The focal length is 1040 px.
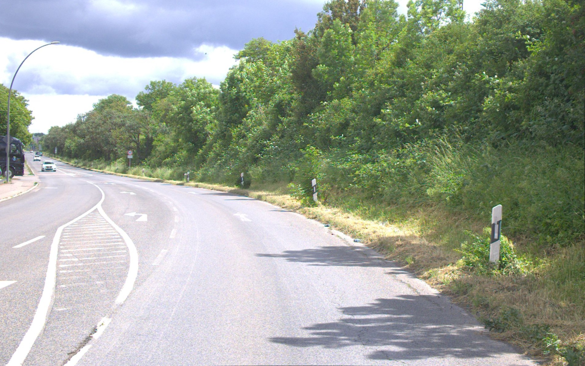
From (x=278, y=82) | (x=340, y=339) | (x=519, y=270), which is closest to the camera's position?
(x=340, y=339)

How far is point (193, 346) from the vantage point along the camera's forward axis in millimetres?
8809

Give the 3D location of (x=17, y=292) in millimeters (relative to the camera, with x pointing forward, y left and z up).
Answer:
(12322, 3220, -1323)

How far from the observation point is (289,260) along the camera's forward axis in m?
17.3

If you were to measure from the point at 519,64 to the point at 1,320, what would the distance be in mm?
17532

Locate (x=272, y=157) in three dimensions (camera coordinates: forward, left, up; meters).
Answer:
(59.84, 1.03, 1.26)

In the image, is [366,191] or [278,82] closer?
[366,191]

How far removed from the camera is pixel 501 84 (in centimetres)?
2301

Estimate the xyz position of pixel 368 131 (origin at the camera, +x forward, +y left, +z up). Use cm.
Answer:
(3798, -285, 173)

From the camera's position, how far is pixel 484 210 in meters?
19.7

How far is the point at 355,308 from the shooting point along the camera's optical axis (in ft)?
37.6

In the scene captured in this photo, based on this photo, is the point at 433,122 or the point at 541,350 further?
the point at 433,122

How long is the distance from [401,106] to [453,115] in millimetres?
7577

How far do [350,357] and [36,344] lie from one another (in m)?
2.65

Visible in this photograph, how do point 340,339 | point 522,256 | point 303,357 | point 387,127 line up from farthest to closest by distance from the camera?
point 387,127 > point 522,256 > point 340,339 > point 303,357

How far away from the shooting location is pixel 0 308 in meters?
10.9

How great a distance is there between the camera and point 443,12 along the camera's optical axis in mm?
38705

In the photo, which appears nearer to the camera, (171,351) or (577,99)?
(171,351)

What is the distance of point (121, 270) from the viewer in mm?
14961

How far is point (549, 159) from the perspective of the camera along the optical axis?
52.6 feet

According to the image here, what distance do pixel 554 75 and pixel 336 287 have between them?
918 centimetres

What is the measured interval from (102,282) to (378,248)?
7229 mm

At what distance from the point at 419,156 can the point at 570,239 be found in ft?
49.6
